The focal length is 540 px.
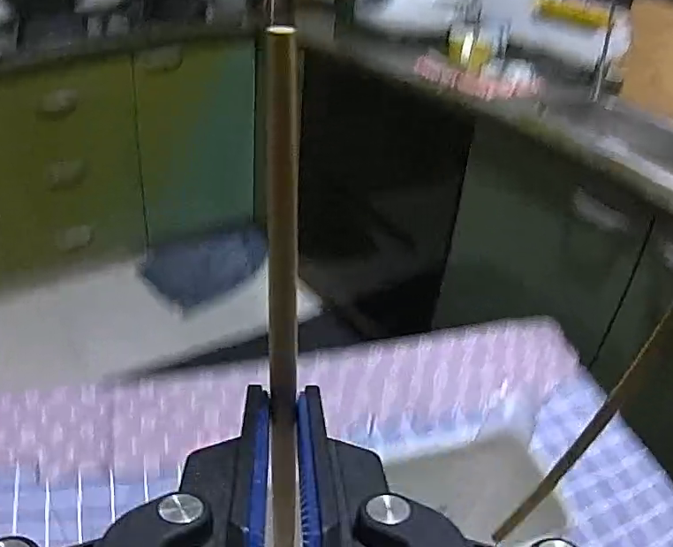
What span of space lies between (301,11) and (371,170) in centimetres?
85.7

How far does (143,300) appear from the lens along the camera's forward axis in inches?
65.95

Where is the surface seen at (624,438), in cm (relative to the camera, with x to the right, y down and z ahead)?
(27.2, 15.2, 44.1)

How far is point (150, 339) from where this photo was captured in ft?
5.020

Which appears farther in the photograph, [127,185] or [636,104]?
[127,185]

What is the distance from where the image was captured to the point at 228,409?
43.9cm

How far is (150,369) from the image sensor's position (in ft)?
4.713

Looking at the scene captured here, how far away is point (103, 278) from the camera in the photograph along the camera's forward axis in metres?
1.733

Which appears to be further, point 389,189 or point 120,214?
point 120,214

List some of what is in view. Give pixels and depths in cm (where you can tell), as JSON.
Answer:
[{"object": "blue checked tablecloth", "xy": [656, 540], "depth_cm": 35.0}, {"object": "white utensil holder", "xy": [470, 468], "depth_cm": 24.8}, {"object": "light wooden chopstick", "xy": [282, 223]}]

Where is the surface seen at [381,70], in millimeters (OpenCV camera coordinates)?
(109, -456, 1166)

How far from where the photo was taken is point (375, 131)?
1.260m

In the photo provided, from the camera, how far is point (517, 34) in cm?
143.7

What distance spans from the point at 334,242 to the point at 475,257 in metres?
0.554

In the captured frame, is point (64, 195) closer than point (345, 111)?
No

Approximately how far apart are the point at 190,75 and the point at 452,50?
827mm

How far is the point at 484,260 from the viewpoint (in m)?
1.091

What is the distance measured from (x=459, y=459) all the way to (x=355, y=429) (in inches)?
7.91
